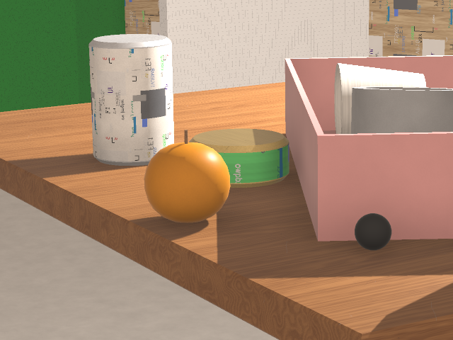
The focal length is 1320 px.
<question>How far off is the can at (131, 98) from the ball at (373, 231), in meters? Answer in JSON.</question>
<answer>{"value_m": 0.346}</answer>
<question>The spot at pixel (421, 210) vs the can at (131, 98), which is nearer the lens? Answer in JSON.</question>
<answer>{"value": "spot at pixel (421, 210)"}</answer>
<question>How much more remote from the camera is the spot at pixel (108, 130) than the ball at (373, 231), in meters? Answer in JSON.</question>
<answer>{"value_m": 0.287}</answer>
